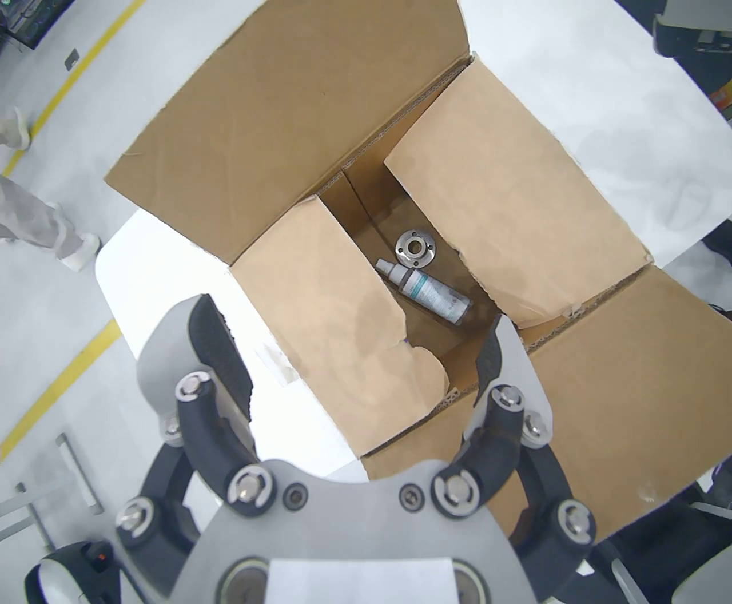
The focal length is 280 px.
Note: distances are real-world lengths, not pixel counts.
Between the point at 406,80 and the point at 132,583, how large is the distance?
2.32m

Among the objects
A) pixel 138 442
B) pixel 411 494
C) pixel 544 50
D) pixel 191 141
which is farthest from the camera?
pixel 138 442

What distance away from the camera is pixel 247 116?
20.9 centimetres

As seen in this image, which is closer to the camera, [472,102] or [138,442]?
[472,102]

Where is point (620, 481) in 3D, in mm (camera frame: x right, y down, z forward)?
(179, 120, 168)

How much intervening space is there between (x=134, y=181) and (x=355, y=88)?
19.6 centimetres

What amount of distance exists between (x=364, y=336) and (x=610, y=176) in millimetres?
400

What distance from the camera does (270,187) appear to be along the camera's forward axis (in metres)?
0.25

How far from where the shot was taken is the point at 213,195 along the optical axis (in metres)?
0.24

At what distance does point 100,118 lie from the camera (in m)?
1.32

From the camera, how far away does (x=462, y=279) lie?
38.5 cm

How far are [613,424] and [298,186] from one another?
0.32 m

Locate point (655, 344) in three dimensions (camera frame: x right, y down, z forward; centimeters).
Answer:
(22.0, 2.9, 18.4)

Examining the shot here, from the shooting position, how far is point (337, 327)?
260mm

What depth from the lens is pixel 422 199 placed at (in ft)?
0.91

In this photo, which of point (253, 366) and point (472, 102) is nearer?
point (472, 102)

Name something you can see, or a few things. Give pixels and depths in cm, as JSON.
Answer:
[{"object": "small white bottle", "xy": [425, 291], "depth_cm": 36.1}, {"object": "open cardboard box", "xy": [515, 213], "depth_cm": 23.8}, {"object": "round metal flange", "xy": [416, 246], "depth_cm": 39.6}]

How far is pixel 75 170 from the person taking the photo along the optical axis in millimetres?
1356
